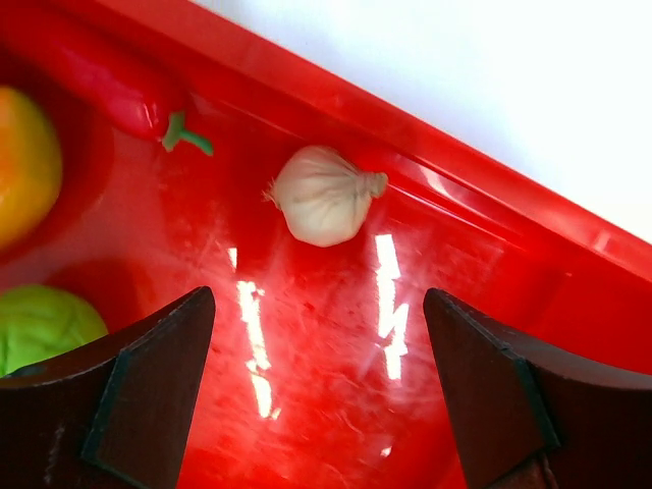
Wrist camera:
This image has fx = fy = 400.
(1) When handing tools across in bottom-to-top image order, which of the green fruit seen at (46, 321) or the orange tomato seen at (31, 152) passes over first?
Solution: The green fruit
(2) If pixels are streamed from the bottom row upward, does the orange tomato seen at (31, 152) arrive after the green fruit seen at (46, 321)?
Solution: Yes
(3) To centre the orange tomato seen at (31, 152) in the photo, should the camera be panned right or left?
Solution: Left
